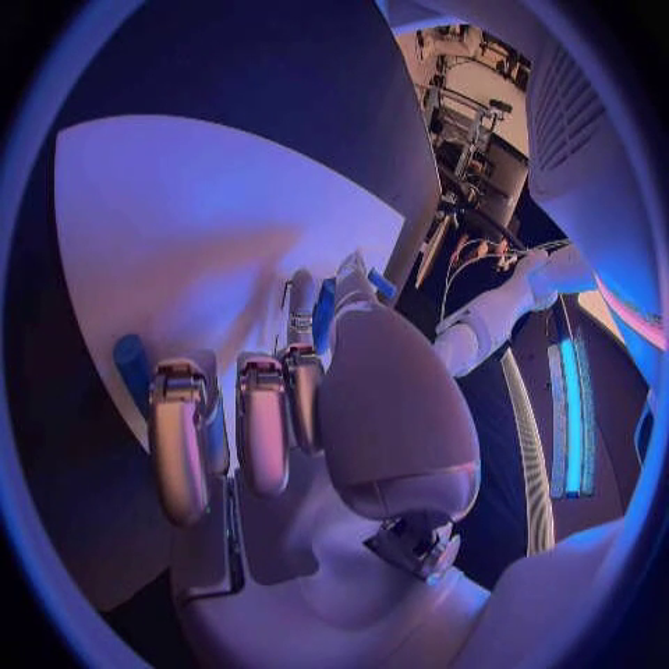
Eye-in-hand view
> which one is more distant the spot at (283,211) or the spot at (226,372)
the spot at (226,372)
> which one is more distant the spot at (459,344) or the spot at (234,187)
the spot at (459,344)
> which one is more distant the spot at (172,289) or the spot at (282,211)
the spot at (282,211)
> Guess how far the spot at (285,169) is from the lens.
approx. 8.6 cm
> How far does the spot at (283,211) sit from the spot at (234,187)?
approx. 3.5 cm
